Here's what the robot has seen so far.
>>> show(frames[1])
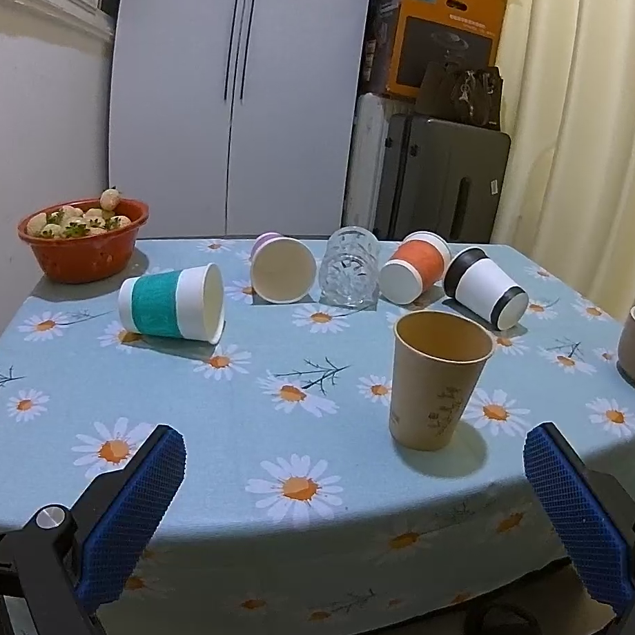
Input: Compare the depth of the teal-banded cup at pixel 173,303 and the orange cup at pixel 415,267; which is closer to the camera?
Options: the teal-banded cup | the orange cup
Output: the teal-banded cup
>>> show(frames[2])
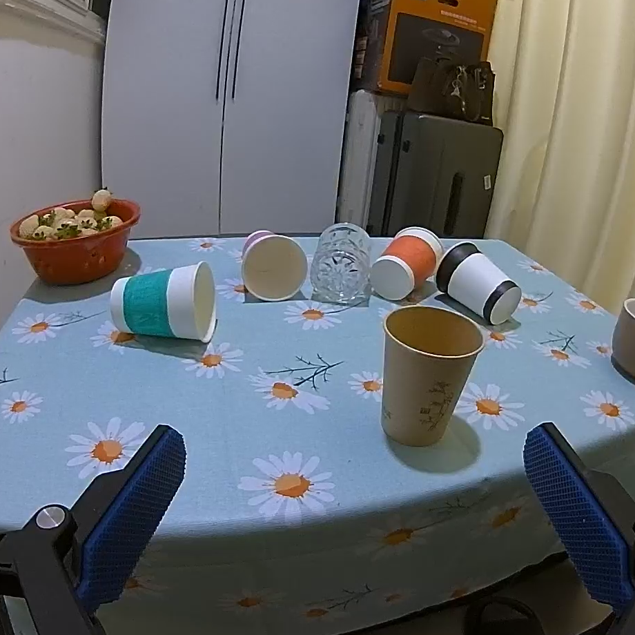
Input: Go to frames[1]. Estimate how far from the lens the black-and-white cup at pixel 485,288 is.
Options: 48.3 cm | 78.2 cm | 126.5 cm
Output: 48.3 cm
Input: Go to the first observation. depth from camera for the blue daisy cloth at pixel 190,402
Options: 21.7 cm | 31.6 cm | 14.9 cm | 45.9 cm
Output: 31.6 cm
